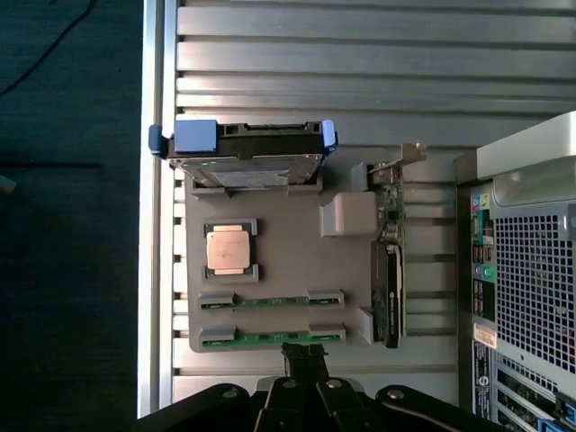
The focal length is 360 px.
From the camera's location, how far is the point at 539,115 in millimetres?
395

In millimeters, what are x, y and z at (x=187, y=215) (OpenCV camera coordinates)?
(-105, -5, 374)

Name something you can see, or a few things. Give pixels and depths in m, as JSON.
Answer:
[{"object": "grey holder", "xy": [289, 261], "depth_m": 0.372}, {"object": "ram", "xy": [270, 337], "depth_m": 0.359}]

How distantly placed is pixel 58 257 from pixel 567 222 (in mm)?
1401

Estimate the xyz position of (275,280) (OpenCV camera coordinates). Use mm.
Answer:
(-12, 63, 371)

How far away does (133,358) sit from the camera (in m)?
1.203

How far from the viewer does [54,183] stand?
1.242 m

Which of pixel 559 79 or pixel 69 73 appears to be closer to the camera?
pixel 559 79

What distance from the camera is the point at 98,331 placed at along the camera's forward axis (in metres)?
1.209

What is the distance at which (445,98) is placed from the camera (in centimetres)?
39.4

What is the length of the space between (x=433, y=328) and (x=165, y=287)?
292mm

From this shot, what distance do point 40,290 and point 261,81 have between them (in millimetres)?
1236

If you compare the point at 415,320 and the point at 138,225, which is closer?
the point at 415,320

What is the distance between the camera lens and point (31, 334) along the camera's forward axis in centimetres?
120.9

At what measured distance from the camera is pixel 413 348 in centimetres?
38.0

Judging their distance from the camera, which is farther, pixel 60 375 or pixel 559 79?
pixel 60 375

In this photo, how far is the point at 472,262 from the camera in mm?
366

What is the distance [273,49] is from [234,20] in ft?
0.180
